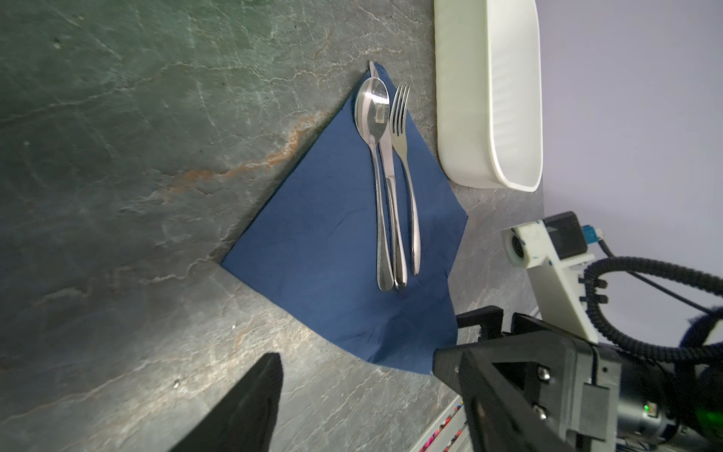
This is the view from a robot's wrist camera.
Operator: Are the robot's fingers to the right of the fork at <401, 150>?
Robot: No.
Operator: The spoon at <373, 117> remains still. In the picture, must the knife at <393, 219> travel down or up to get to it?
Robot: Up.
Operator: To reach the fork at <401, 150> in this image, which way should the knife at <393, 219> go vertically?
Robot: Up.
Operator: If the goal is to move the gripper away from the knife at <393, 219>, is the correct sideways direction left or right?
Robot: Left.
